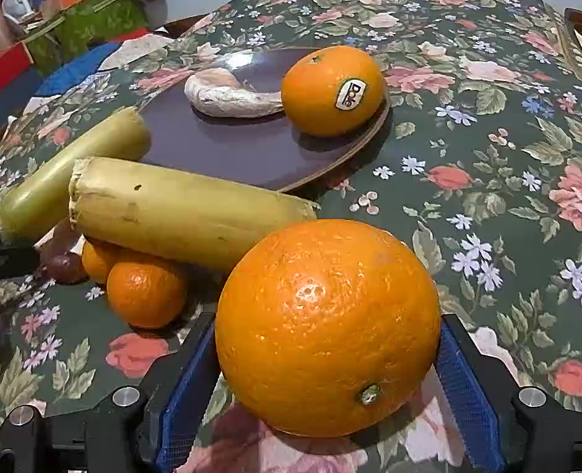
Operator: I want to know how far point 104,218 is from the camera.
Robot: 139 millimeters
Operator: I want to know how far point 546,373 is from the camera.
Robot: 126 millimeters
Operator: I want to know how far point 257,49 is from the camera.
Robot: 392 millimeters
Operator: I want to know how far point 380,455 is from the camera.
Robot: 111 millimeters
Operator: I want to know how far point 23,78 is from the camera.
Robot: 890 millimeters
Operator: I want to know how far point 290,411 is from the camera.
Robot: 93 millimeters
